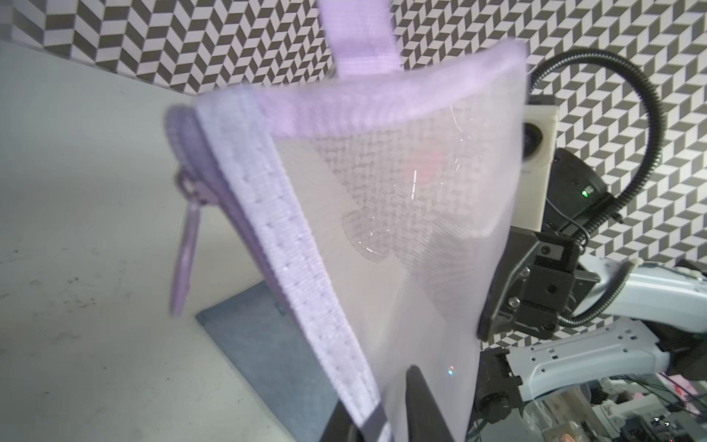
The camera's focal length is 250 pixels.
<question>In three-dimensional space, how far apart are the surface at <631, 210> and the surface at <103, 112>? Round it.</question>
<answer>0.99m</answer>
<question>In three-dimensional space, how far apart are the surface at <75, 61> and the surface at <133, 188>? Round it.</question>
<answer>0.23m</answer>
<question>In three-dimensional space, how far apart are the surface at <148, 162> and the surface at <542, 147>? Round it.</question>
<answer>0.45m</answer>
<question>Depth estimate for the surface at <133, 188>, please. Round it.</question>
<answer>0.30m</answer>
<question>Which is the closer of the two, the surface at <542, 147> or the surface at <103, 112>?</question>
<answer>the surface at <542, 147></answer>
